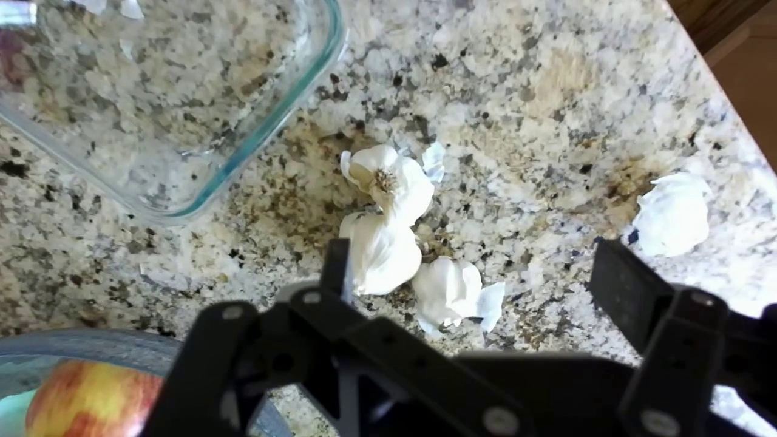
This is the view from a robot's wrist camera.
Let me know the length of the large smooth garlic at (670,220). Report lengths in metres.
0.057
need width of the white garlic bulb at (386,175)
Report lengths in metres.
0.033
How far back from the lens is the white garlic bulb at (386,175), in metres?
0.272
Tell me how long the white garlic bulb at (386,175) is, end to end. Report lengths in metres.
0.056
